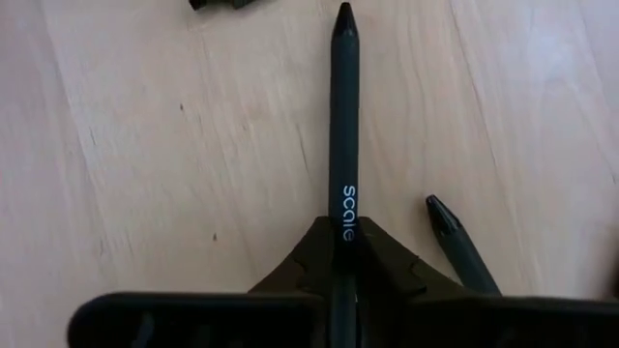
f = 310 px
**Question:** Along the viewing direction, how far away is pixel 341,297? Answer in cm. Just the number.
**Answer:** 9.4

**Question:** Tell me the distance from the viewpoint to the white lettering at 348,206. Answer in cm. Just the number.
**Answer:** 9.6

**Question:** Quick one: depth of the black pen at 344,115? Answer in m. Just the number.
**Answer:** 0.096

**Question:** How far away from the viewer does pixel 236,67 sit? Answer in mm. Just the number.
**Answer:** 98

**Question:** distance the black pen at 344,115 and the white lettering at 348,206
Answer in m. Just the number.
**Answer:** 0.028

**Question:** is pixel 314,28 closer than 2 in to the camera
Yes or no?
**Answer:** No

